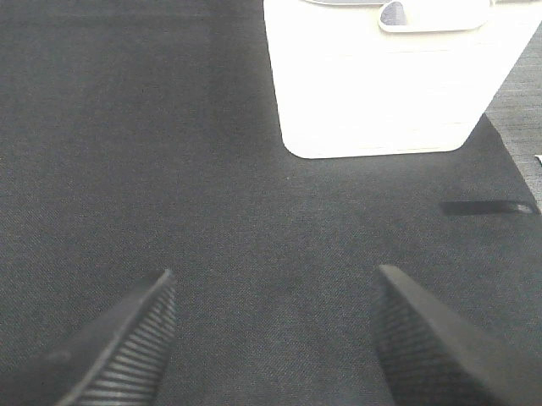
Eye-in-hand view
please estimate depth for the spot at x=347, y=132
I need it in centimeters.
43.1 centimetres

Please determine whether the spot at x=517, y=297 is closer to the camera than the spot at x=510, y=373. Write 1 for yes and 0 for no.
0

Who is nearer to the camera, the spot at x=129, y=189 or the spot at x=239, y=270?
the spot at x=239, y=270

